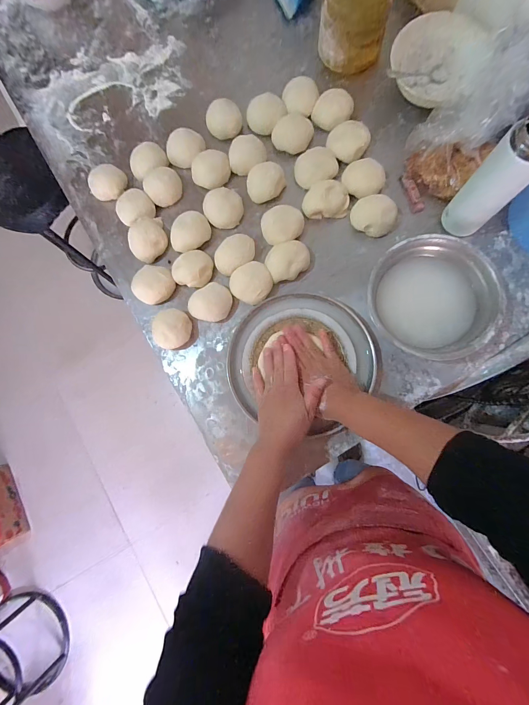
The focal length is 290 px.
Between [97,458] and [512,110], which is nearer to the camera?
[512,110]

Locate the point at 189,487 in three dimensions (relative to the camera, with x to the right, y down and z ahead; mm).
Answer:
(-317, 571, 1217)

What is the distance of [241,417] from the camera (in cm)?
49.0

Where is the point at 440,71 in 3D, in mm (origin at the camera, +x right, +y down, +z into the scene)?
(321, -511, 524)

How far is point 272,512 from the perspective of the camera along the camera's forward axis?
0.362 meters

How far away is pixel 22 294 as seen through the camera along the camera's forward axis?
1.927 meters

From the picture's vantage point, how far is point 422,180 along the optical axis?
1.650 ft

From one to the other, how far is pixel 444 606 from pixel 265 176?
59.9 cm

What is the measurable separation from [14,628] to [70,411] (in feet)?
2.817

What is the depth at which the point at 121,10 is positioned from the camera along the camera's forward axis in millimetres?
655

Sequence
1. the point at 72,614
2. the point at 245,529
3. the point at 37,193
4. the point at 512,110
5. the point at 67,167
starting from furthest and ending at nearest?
the point at 72,614 → the point at 37,193 → the point at 67,167 → the point at 512,110 → the point at 245,529

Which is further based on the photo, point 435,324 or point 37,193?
point 37,193

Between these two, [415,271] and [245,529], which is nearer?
[245,529]

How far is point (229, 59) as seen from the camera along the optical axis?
1.922 ft

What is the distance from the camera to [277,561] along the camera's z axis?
18.88 inches

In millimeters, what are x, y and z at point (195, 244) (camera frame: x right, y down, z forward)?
(-127, -198, 528)

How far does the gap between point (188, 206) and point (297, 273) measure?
26.0 cm

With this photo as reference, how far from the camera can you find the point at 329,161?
525 millimetres

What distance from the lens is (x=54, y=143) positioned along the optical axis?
608mm

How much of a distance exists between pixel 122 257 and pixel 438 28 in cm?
71.2

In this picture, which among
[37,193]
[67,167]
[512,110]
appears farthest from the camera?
[37,193]

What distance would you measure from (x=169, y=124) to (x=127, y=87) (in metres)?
0.145

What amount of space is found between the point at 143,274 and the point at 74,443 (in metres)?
1.272
